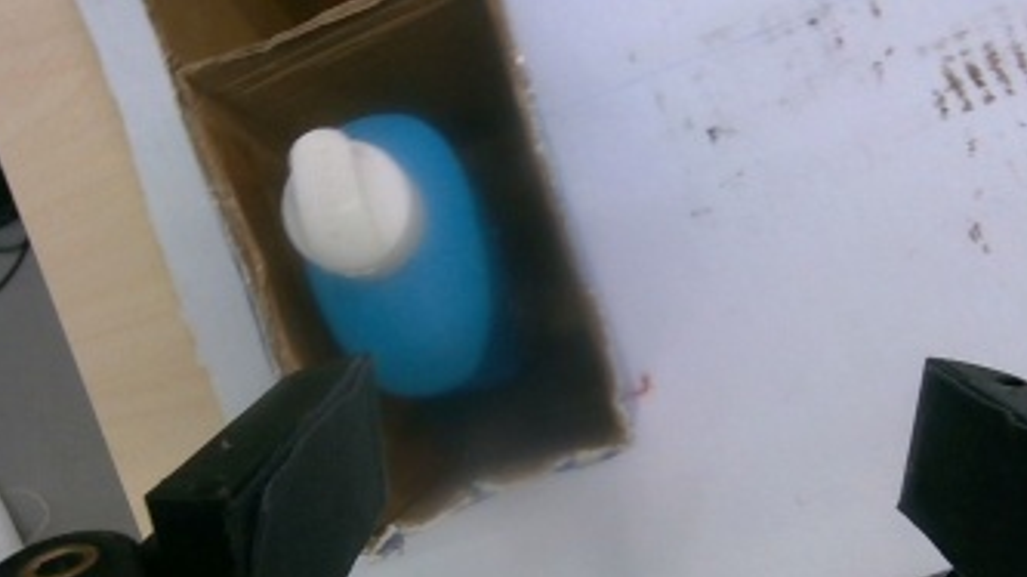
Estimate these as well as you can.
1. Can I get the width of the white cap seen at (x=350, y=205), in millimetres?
33 mm.
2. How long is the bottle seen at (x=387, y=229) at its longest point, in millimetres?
84 mm.
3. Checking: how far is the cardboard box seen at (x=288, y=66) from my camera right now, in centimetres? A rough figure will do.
21 cm.
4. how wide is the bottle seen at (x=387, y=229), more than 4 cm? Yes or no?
Yes.
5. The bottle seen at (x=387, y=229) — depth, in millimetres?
167 mm.
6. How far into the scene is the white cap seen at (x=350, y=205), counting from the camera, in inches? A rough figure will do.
6 in.
